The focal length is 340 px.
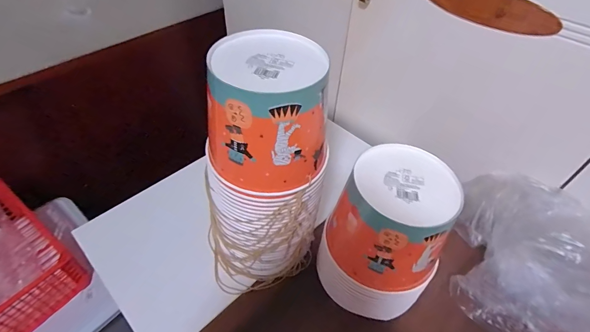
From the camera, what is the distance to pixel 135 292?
729 mm

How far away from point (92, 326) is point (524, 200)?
0.94m

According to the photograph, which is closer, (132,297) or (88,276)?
(132,297)

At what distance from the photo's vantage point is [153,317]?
30.06 inches

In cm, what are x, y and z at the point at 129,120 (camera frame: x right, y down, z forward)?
(-56.2, -15.6, 113.1)

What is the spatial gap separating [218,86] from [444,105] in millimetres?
692

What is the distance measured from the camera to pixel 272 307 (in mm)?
515

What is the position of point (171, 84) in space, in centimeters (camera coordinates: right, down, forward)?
(-43.0, -28.5, 115.4)

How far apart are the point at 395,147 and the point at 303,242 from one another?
202 mm

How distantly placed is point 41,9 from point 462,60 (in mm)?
1077

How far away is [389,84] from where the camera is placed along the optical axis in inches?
33.90

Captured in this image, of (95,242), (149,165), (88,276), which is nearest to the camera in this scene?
(95,242)

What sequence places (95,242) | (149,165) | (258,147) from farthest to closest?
(149,165)
(95,242)
(258,147)

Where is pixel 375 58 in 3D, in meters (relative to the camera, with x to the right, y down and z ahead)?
(0.201, -0.269, 0.830)

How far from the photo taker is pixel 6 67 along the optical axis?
3.287 ft

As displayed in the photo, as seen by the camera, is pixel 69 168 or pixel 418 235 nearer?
pixel 418 235

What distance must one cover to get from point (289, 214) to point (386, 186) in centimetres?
12.7

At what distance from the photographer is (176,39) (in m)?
1.04

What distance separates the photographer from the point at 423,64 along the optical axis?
0.83m

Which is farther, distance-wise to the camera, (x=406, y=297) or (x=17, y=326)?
(x=17, y=326)

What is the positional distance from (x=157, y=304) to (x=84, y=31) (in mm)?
826

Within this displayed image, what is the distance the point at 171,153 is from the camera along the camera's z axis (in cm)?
131.2

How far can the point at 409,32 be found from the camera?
79.8 centimetres
